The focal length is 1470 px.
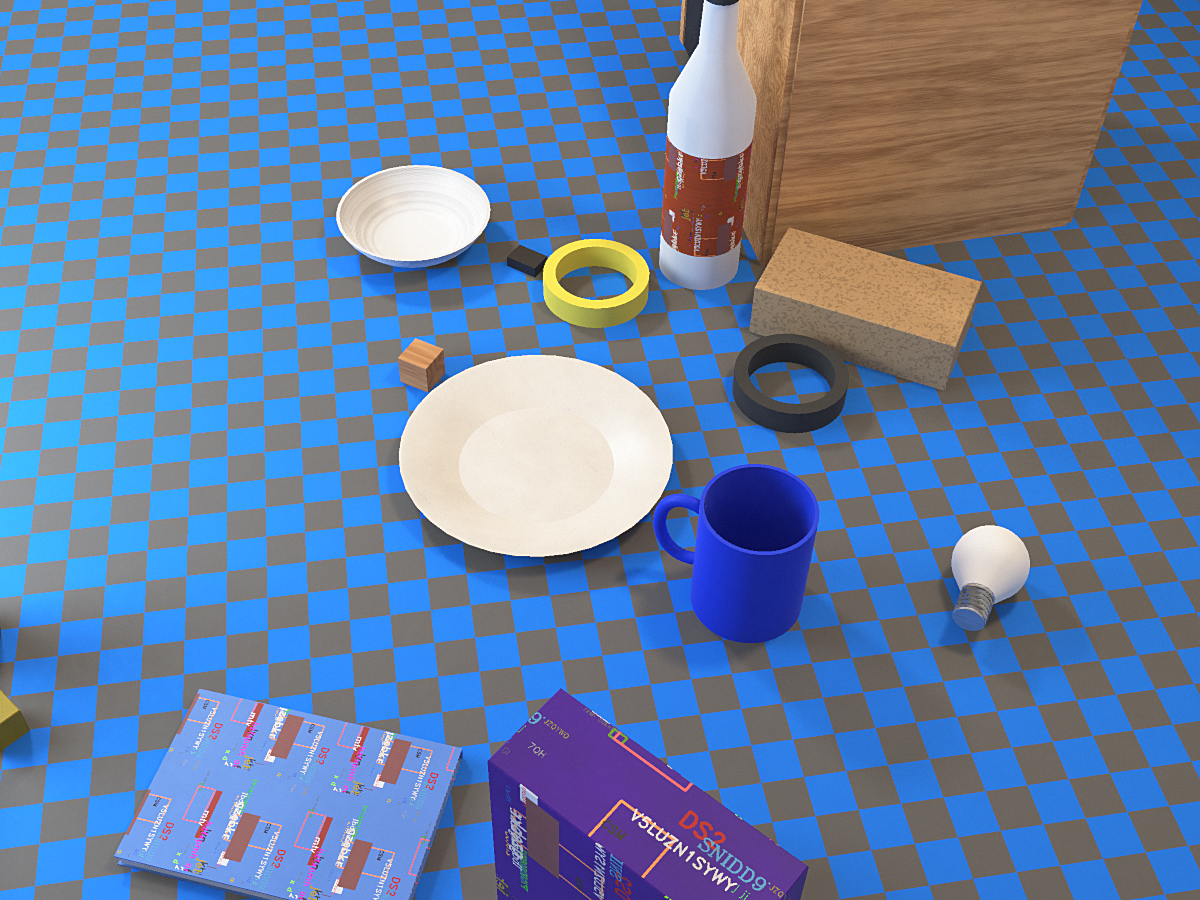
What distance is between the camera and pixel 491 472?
3.988 feet

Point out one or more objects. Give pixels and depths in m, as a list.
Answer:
- plate [535, 455]: 1.229 m

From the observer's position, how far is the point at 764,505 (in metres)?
1.12

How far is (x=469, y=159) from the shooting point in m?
1.51

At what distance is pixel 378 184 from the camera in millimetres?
1438

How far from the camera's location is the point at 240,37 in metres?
1.66

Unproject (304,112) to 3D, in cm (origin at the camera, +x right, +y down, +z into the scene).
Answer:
(-31.5, -36.0, 156.4)

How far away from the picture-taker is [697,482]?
121.7 cm

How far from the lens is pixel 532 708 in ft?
3.50

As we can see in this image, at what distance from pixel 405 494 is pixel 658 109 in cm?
59.6

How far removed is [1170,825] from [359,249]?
836 millimetres

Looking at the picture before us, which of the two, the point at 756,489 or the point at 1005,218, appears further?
the point at 1005,218

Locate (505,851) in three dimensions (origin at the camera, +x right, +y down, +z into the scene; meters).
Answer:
(-0.056, 0.237, 0.864)

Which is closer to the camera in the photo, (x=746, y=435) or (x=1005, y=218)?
(x=746, y=435)

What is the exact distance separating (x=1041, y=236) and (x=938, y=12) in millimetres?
302

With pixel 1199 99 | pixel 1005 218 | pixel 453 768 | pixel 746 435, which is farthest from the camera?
pixel 1199 99

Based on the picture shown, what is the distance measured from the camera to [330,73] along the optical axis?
1.61 metres

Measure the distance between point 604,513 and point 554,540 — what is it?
51 mm
